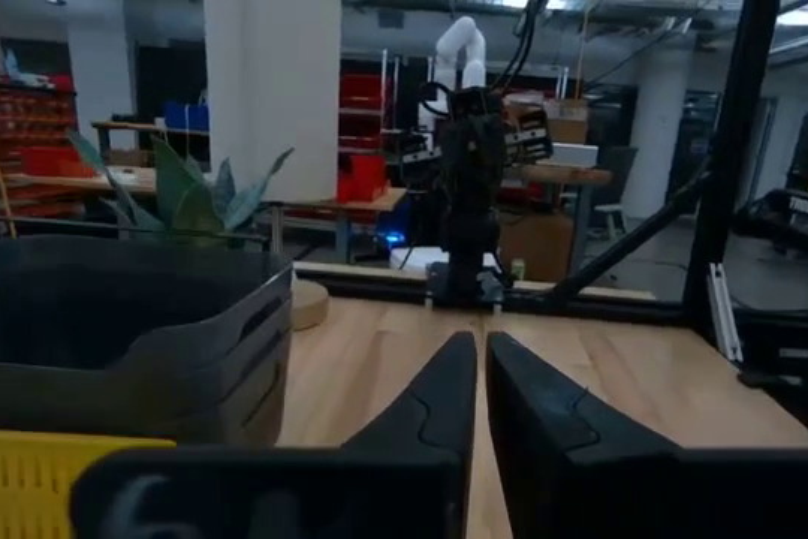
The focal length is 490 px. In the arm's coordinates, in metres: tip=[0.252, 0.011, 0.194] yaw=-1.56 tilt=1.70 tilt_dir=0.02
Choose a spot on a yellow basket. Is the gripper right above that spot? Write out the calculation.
Yellow basket: pixel (23, 466)
Going straight down, the gripper lands: below the picture
Offset right in the picture ≈ -0.192 m
Offset up in the picture ≈ 0.088 m
Picture right, in the arm's axes = (cos(yaw), sin(yaw)) = (cos(-1.56), sin(-1.56)) = (0.011, -1.000)
Picture up, in the arm's axes = (-sin(yaw), cos(yaw)) = (1.000, 0.011)
Move = offset right × picture right + offset up × picture up = -0.192 × (0.011, -1.000) + 0.088 × (1.000, 0.011) = (0.086, 0.193) m
New position = tip + move = (0.252, 0.011) + (0.086, 0.193) = (0.338, 0.204) m
Length of the move = √(0.086² + 0.193²) = 0.211 m
Lined up (within 0.02 m)? 0.211 ≥ 0.02, so no
